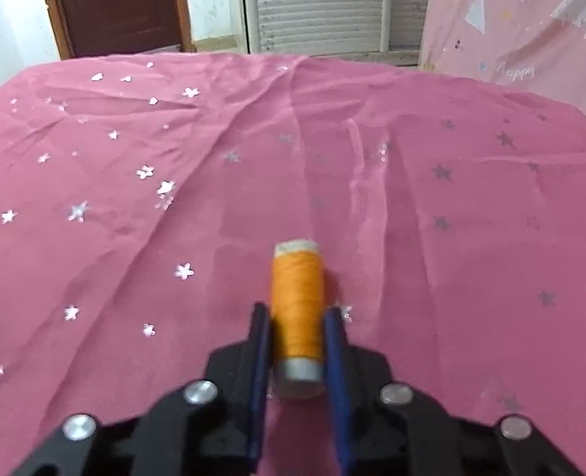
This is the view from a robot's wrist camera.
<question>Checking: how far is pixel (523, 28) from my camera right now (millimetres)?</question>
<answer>925</answer>
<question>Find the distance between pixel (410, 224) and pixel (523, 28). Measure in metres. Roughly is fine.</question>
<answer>1.19</answer>
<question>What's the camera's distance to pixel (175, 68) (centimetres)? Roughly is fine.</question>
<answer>30</answer>
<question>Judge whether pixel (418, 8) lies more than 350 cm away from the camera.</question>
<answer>No</answer>
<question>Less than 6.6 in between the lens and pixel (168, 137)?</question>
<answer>No</answer>
